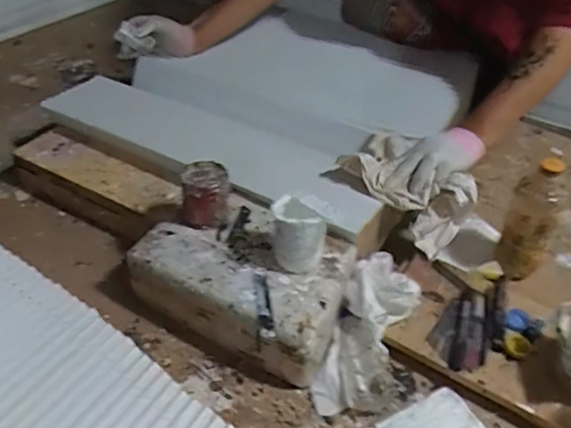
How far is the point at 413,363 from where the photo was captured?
2.326 feet

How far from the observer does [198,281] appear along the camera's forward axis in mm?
683

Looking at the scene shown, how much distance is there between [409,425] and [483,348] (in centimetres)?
14.5

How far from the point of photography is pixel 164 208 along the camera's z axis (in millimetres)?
812

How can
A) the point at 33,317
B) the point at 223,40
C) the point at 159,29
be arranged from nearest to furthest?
the point at 33,317
the point at 159,29
the point at 223,40

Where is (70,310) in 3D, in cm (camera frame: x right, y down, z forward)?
(-24.3, 10.8, 62.1)

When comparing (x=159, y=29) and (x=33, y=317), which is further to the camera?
(x=159, y=29)

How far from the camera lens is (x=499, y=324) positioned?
74.0 centimetres

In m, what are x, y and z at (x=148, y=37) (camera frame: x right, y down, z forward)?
(-0.277, -0.357, 1.111)

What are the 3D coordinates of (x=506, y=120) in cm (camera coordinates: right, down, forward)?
(36.5, -15.4, 90.7)

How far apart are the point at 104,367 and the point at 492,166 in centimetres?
80.7

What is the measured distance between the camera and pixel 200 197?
73.1 centimetres

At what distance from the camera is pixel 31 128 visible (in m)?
1.06

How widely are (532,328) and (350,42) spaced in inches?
30.82

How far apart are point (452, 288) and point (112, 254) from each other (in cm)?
49.7

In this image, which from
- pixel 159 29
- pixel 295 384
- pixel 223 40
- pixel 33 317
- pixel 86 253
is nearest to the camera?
pixel 33 317

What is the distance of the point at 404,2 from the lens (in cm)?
114.4

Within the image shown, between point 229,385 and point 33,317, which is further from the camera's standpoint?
point 229,385

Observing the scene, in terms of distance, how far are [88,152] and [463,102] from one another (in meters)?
0.70

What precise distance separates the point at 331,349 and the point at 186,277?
20.7cm

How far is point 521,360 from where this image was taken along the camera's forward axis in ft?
2.33

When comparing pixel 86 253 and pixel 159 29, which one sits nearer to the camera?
pixel 86 253

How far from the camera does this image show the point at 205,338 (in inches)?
28.36
